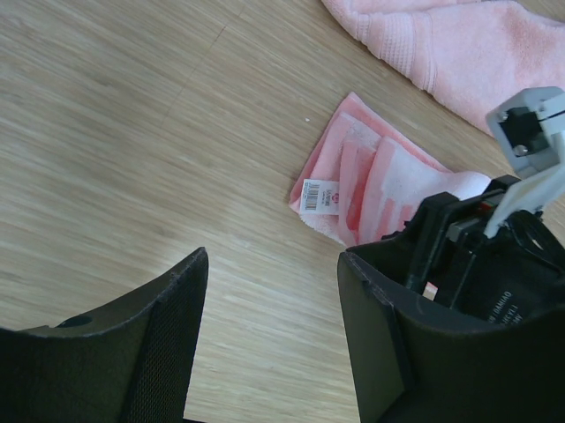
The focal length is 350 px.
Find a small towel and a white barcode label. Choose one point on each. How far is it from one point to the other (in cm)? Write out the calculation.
Small towel: at (385, 175), depth ≈ 34.5 cm
White barcode label: at (320, 194), depth ≈ 32.5 cm
Gap in the image plane ≈ 6.9 cm
Depth gap = 34.5 - 32.5 = 2.0 cm
Total distance = sqrt(gap in the image plane^2 + depth gap^2) = sqrt(6.9^2 + 2.0^2) = 7.2 cm
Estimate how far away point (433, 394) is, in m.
0.065
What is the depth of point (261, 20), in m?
0.299
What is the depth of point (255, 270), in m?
0.321
